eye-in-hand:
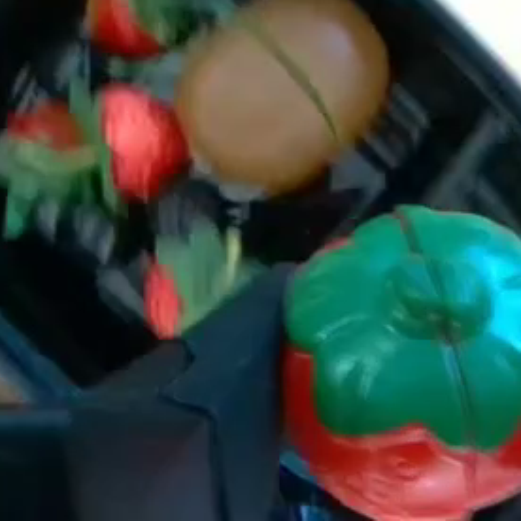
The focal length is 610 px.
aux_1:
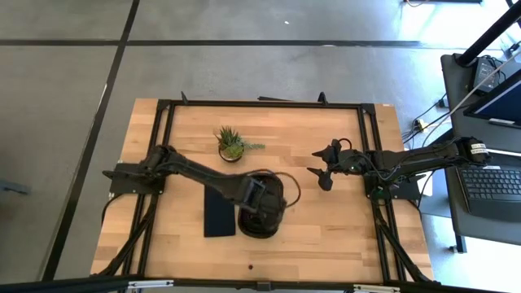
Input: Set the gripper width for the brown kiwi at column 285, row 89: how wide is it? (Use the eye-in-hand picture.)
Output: Best guess: 6.5 centimetres.
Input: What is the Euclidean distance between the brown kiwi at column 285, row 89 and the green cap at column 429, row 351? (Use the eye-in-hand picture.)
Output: The distance is about 10.6 centimetres.
